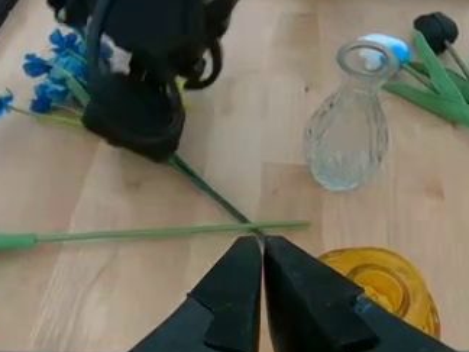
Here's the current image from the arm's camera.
Q: left or right of the jaws: the green stem at (80, 235)
A: left
Q: Is the dark bud at (434, 25) to the gripper's left or to its right?
A: right
Q: What's the left-right separation from the fingertips to the broad green leaf at (448, 90)?
A: right: 7.4 inches
Q: How far in front of the end effector tip, along its axis, is the broad green leaf at (448, 90)?
A: 12.3 inches
